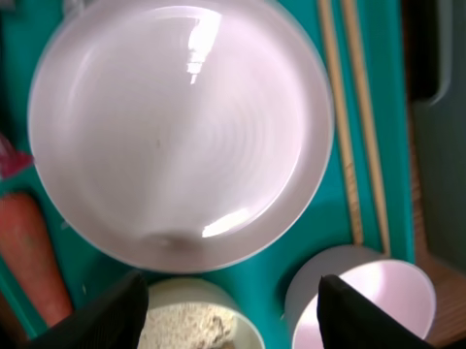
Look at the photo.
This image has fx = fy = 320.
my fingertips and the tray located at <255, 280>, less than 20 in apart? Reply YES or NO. YES
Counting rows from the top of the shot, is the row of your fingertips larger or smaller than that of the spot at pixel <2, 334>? The row number is smaller for the fingertips.
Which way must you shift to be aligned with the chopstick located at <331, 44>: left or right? Right, I think.
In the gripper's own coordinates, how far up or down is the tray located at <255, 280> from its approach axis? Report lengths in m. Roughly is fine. It's 0.12 m down in the gripper's frame.
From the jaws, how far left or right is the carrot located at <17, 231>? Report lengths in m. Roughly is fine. Approximately 0.13 m left.
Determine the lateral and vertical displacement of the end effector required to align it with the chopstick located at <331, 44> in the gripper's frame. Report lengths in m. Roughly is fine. Move 0.07 m right and 0.06 m up.
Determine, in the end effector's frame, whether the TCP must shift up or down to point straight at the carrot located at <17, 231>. The gripper should go down.
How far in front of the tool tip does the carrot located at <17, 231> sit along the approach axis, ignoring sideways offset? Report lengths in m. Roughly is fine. 0.08 m along the approach axis.
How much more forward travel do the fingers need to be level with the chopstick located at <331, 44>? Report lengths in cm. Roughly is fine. 16 cm ahead.
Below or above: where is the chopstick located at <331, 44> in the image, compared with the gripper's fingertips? The chopstick located at <331, 44> appears above the gripper's fingertips in the image.
